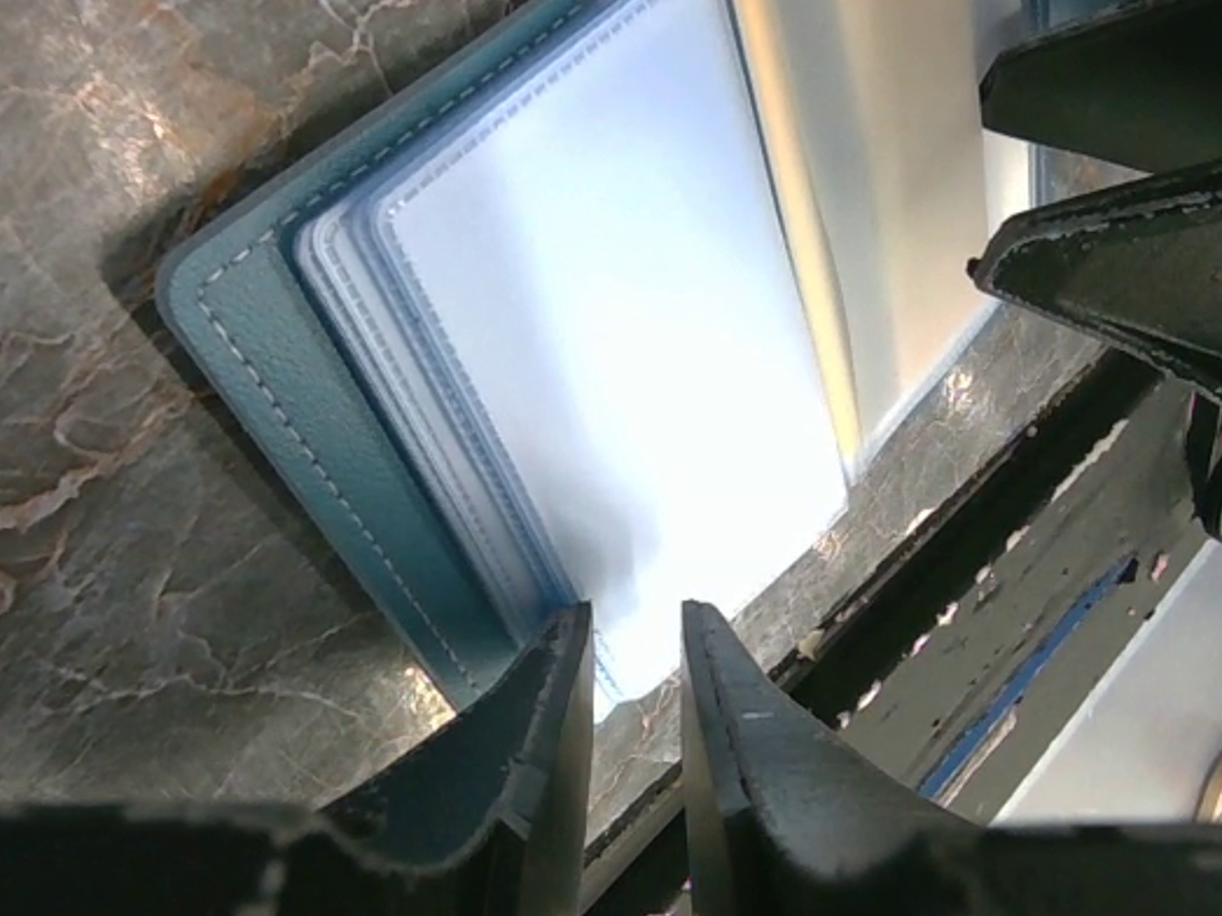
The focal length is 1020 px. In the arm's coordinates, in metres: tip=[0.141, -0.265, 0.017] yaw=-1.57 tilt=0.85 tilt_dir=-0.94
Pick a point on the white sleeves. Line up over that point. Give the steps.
White sleeves: at (622, 332)
Spot straight below the gripper: (581, 594)
Offset right in the image ≈ -0.001 m
Offset up in the image ≈ 0.044 m
Image right, in the arm's axes = (cos(yaw), sin(yaw)) = (cos(-1.57), sin(-1.57)) = (0.001, -1.000)
Image up, in the arm's axes = (-sin(yaw), cos(yaw)) = (1.000, 0.001)
Move = offset right * image right + offset up * image up = -0.001 * (0.001, -1.000) + 0.044 * (1.000, 0.001) = (0.044, 0.001) m
New position = tip + move = (0.141, -0.265) + (0.044, 0.001) = (0.185, -0.264) m
Length of the move = sqrt(0.044^2 + 0.001^2) = 0.044 m
Lined up before the move (within 0.02 m)? 0.044 >= 0.02, so no
